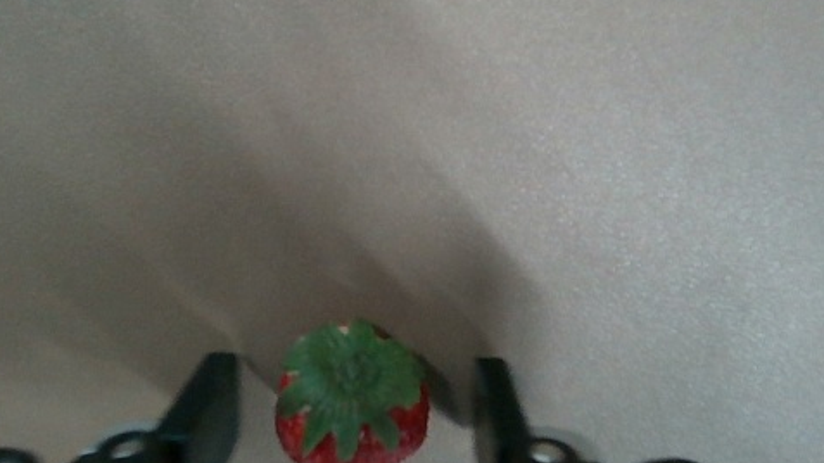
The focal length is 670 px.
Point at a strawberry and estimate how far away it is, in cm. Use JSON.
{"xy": [351, 391], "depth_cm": 14.1}
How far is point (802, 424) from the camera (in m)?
0.154
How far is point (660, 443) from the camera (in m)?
0.155
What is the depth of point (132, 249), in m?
0.148
